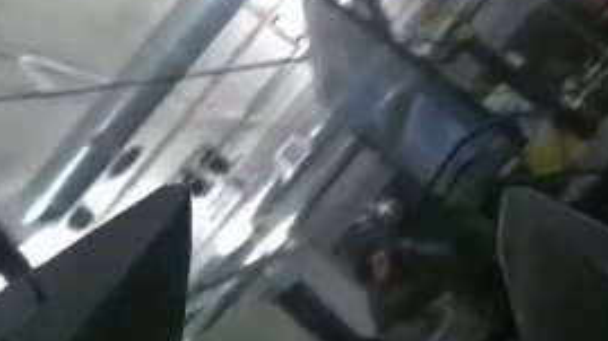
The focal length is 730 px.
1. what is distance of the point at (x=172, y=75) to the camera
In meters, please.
3.465 meters.
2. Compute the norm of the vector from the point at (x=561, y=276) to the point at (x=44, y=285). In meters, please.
0.058 meters.
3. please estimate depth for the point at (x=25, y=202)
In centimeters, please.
328.1 centimeters.
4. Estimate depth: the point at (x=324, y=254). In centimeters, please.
503.9 centimeters.
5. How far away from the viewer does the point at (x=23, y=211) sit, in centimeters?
328.0 centimeters.
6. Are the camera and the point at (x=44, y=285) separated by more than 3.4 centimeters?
Yes.
